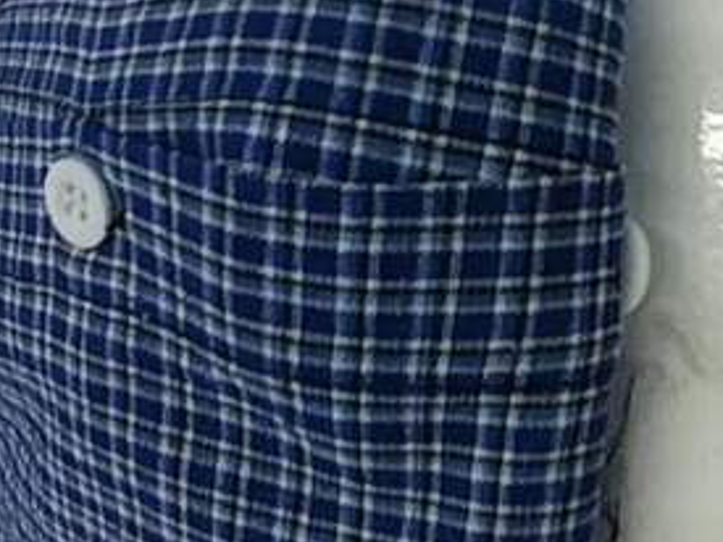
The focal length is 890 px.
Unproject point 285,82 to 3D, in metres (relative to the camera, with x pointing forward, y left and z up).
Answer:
(0.098, 0.009, 0.021)

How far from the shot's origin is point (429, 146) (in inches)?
3.82

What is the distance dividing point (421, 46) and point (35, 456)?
0.332 feet

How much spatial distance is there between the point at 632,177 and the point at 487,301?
0.100 ft

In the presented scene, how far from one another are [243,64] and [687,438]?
0.074 meters

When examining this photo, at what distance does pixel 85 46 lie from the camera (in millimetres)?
119

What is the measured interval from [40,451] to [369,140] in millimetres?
87

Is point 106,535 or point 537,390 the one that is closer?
point 537,390

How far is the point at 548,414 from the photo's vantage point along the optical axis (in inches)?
4.10

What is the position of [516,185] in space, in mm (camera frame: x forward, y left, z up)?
(98, -17, 10)

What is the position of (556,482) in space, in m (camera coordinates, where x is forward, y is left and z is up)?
(0.106, -0.023, -0.026)

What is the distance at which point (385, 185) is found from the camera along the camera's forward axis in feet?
0.321

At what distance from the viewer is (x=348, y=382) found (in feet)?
0.348

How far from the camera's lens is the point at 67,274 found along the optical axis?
0.127m

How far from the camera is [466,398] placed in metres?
0.105

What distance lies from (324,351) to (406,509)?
23 mm

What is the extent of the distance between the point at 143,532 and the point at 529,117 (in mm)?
85

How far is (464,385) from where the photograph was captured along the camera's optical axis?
0.342ft

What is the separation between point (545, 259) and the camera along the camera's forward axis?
10.0 cm

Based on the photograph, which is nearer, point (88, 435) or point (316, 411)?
point (316, 411)

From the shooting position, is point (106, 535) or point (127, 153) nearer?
point (127, 153)
